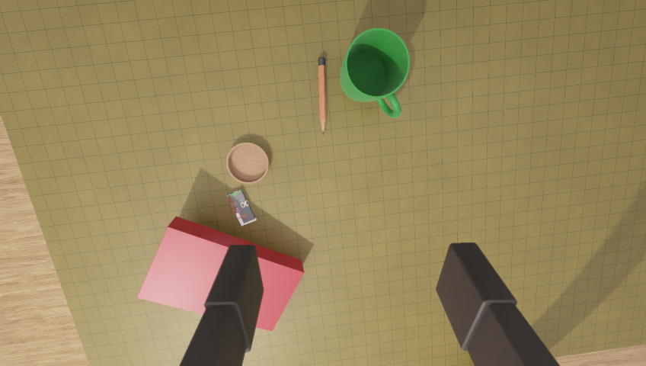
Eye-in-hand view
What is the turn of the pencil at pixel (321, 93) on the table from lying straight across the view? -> 89 deg.
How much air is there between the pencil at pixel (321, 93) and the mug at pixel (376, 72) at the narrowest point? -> 0.021m.
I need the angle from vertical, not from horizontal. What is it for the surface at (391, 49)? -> 1 deg.
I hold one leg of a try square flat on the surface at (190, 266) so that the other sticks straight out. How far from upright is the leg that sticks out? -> 10 deg.
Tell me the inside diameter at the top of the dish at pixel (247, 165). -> 0.057m.
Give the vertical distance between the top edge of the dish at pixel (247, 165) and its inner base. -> 0.010m.
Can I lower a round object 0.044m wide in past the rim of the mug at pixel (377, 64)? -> Yes.
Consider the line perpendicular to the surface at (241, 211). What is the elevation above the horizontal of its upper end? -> 90 deg.
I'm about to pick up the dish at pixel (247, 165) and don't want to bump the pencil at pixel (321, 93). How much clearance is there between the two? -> 0.090m.
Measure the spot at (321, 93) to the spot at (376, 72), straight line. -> 0.087m.
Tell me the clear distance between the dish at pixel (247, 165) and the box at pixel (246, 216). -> 0.012m.
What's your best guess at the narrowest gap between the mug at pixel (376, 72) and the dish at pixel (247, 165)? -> 0.146m.
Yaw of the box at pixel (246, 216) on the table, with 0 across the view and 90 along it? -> 68 deg.
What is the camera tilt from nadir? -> 12 deg.
